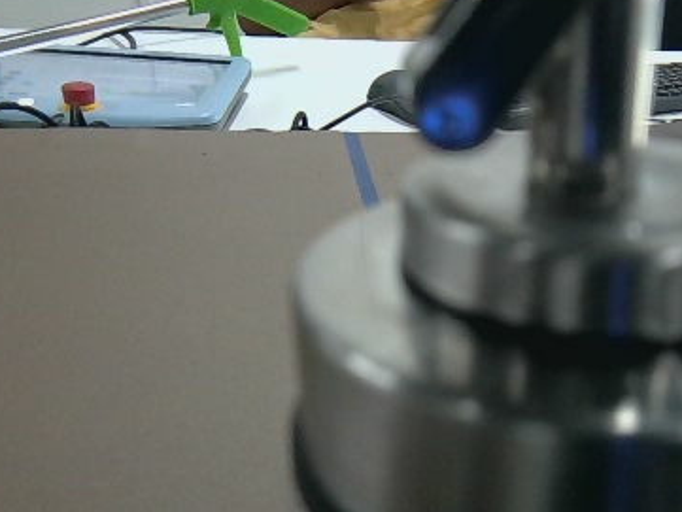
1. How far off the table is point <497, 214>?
It's 9.0 centimeters up.
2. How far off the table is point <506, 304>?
Its height is 7.2 centimeters.
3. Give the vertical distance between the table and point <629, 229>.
Its height is 9.4 centimeters.
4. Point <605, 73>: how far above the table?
Its height is 14.0 centimeters.
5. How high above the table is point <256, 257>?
It's 0.0 centimeters up.
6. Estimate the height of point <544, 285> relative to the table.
Its height is 8.1 centimeters.
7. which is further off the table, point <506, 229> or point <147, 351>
Point <506, 229> is higher.
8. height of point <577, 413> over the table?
It's 6.4 centimeters up.
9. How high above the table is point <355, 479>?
It's 2.5 centimeters up.
